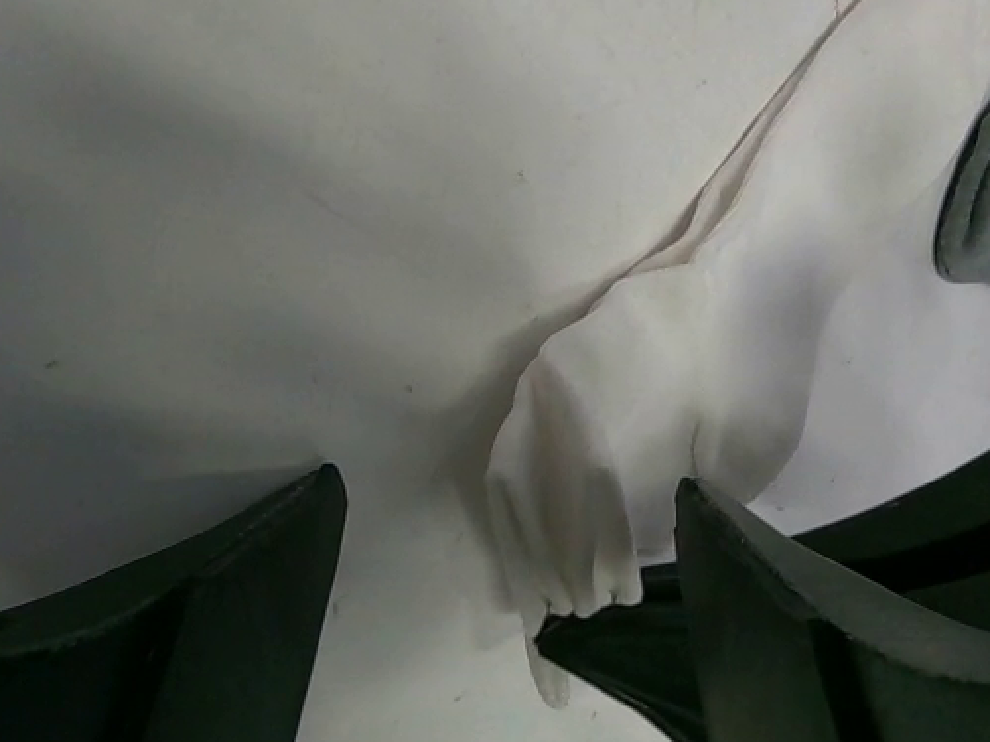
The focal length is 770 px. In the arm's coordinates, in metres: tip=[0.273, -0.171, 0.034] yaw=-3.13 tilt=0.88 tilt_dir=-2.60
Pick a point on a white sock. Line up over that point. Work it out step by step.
White sock: pixel (685, 371)
Spot straight below the gripper: (422, 441)
Offset right in the picture ≈ 0.091 m
Offset up in the picture ≈ -0.013 m, after correcting for the viewing angle (in raw pixels, the point is above the landing spot)
Picture right, in the arm's axes = (cos(yaw), sin(yaw)) = (cos(-3.13), sin(-3.13)) = (-1.000, -0.012)
Picture up, in the arm's axes = (-sin(yaw), cos(yaw)) = (0.012, -1.000)
Move = offset right * picture right + offset up * picture up = 0.091 * (-1.000, -0.012) + (-0.013) * (0.012, -1.000) = (-0.091, 0.012) m
New position = tip + move = (0.273, -0.171) + (-0.091, 0.012) = (0.182, -0.159) m
Length of the move = sqrt((-0.091)^2 + 0.012^2) = 0.092 m
Lined up already (within 0.02 m)? 0.092 >= 0.02, so no
